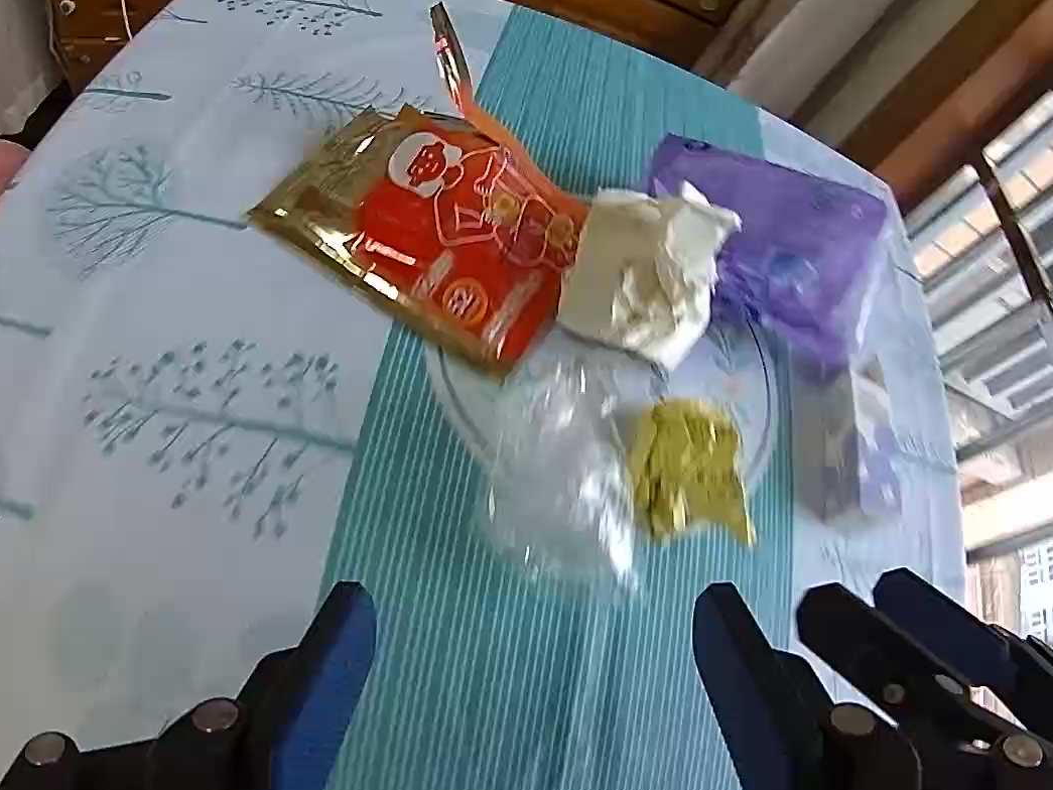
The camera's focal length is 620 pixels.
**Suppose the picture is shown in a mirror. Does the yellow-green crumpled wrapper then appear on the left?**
yes

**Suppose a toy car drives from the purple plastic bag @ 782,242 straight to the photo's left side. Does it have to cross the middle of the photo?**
yes

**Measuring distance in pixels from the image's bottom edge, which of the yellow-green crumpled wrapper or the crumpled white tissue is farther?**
the crumpled white tissue

